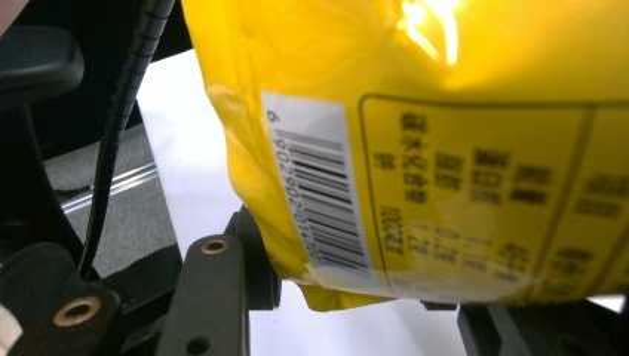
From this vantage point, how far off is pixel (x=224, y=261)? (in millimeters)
70
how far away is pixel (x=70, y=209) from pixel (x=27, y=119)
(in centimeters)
100.8
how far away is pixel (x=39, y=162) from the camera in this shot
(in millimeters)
269
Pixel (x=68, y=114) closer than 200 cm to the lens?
Yes
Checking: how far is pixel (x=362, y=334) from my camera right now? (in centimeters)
16.1
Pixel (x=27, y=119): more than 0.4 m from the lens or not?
No
